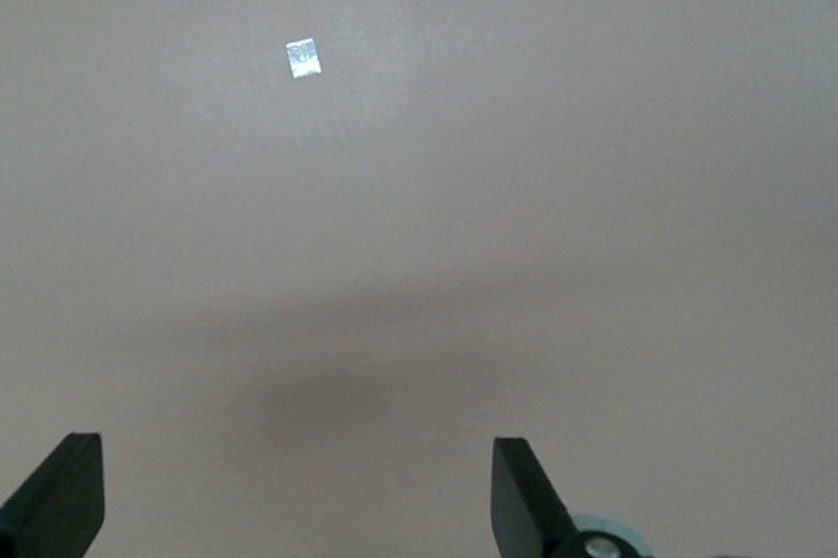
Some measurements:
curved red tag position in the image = Not in frame.
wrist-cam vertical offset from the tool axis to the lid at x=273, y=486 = No lid in view.
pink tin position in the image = Not in the image.
